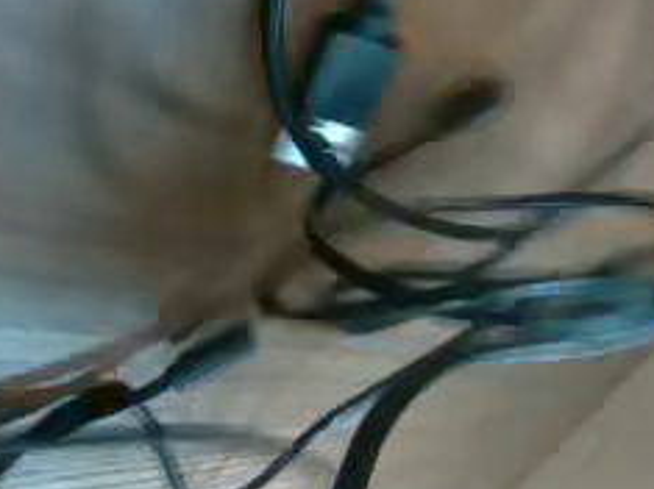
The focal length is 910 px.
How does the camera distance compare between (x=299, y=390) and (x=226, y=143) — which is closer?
(x=226, y=143)

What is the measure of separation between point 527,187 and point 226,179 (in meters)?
0.127

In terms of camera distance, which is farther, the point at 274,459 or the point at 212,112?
the point at 274,459

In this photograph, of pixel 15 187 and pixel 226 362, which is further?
pixel 226 362

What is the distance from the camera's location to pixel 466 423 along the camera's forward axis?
0.485 m

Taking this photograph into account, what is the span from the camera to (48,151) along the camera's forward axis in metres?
0.133

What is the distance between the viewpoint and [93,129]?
13.6 centimetres

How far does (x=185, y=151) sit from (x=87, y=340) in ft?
0.150

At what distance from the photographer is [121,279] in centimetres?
16.8

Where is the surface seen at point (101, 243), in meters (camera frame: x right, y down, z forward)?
(-0.039, 0.000, 0.156)

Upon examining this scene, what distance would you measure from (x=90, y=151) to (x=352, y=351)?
13.5cm

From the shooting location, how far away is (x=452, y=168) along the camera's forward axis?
226mm

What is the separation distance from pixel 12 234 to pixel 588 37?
155 mm

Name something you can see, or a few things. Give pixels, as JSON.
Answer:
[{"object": "knot", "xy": [560, 307]}]

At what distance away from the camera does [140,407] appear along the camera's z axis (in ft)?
0.687

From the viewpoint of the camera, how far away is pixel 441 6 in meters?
0.176

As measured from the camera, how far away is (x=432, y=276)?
0.253 metres

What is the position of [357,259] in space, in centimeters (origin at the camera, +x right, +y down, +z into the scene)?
(0.8, 0.4, 22.7)
